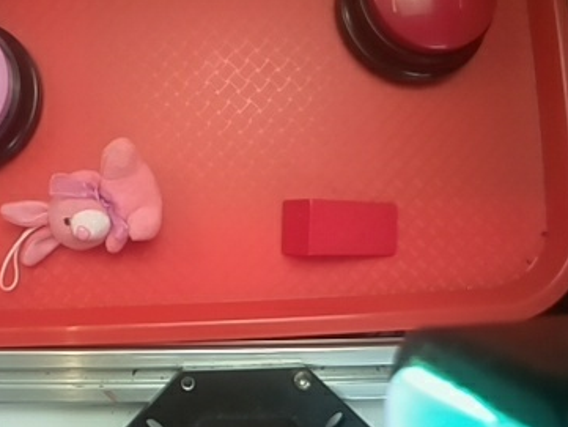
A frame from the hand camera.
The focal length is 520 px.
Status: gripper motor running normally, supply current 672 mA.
Q: Which object lies further away from the lens, the point at (170, 66) or the toy located at (92, 211)?
A: the point at (170, 66)
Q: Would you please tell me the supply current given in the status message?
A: The supply current is 672 mA.
Q: Need depth of the point at (455, 10) from the camera.
A: 28.9 centimetres
Q: I want to know how far the point at (272, 98) is from the camera.
A: 30.0 centimetres
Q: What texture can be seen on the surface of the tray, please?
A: A raised crosshatch, basket-weave-like pattern
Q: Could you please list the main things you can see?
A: Plush rabbit, block, two round buttons, tray, metal rail
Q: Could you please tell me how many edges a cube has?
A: A cube has twelve edges.
Q: 10 centimetres: is the point at (567, 215) farther than that from the camera?
A: yep
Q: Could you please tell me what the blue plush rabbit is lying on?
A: The rabbit is pink; it's on a red tray.
